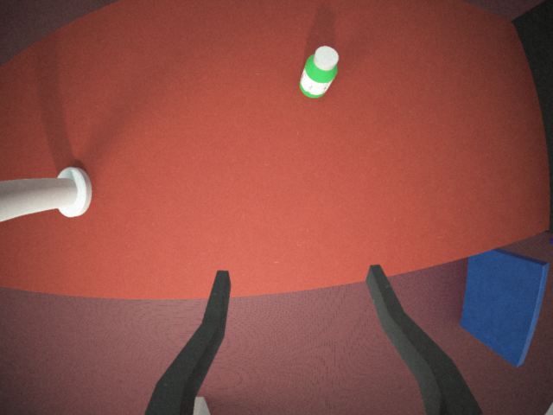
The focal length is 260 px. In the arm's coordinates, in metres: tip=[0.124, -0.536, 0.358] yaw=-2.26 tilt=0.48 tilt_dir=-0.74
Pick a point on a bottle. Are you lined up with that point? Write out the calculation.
Bottle: pixel (319, 72)
Going straight down, the gripper lands at: (277, 216)
Error right in the image ≈ 0.055 m
Error up in the image ≈ 0.196 m
Image right, in the arm's axes = (cos(yaw), sin(yaw)) = (cos(-2.26), sin(-2.26)) = (-0.636, -0.772)
Image up, in the arm's axes = (-sin(yaw), cos(yaw)) = (0.772, -0.636)
Move = error right · image right + error up · image up = 0.055 · (-0.636, -0.772) + 0.196 · (0.772, -0.636) = (0.116, -0.167) m
Goal = tip + move = (0.124, -0.536) + (0.116, -0.167) = (0.240, -0.703) m
Distance to move = √(0.116² + (-0.167)²) = 0.203 m
Lined up (within 0.02 m)? 0.203 ≥ 0.02, so no
